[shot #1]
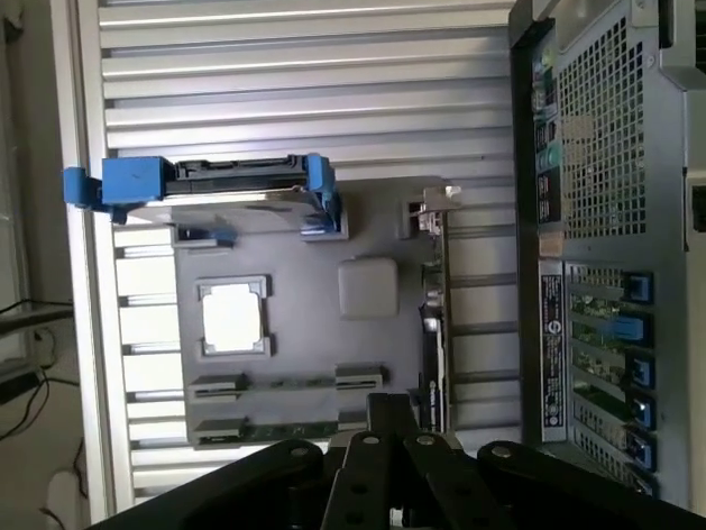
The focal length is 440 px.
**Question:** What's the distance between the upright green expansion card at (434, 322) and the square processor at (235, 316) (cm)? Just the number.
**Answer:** 15.4

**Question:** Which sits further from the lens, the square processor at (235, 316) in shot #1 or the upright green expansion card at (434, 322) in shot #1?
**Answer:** square processor

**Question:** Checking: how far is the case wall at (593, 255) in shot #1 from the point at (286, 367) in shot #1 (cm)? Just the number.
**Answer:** 23.2

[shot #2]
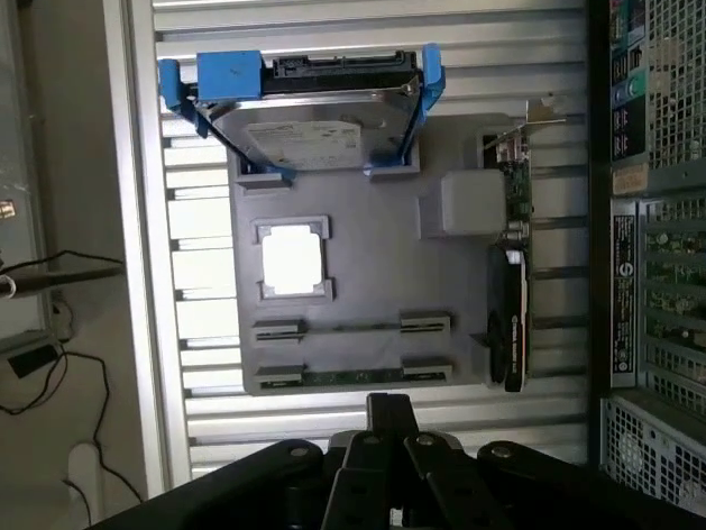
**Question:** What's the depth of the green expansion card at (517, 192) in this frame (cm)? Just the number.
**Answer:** 26.7

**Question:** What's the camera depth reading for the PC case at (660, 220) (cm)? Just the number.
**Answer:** 30.2

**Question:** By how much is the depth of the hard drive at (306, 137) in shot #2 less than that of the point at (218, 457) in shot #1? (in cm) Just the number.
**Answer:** 12.2

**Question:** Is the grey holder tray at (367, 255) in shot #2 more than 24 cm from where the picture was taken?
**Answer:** yes

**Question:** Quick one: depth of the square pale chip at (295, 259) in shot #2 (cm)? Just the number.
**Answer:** 32.5

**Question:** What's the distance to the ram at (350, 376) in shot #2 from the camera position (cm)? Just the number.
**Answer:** 33.8

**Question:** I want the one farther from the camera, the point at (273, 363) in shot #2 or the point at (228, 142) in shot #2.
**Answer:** point at (273, 363) in shot #2

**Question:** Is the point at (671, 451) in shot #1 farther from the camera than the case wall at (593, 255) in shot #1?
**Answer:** no

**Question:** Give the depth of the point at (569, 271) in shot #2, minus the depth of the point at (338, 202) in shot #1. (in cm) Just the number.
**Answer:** 5.0

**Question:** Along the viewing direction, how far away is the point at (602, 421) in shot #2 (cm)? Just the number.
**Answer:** 33.8

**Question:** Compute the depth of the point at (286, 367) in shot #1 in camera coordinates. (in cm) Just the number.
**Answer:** 35.1

